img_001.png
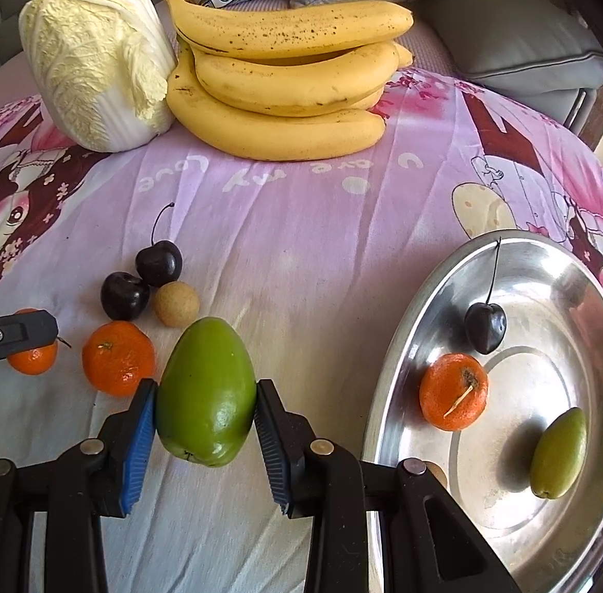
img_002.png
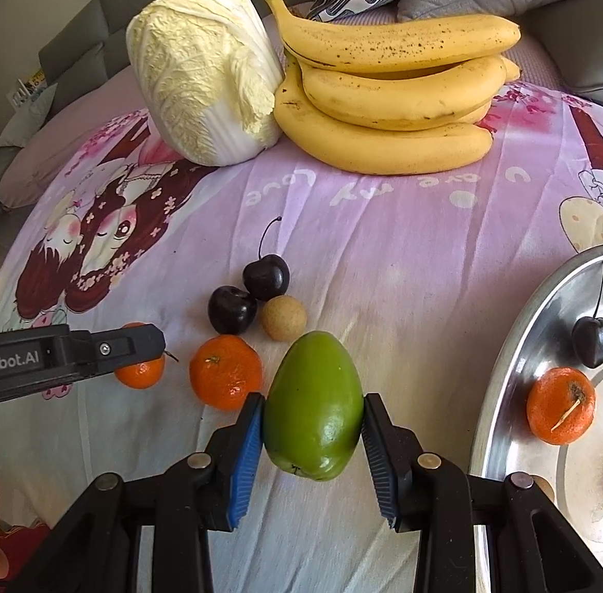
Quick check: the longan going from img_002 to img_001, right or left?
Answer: Left.
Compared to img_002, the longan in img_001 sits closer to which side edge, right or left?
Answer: Left.
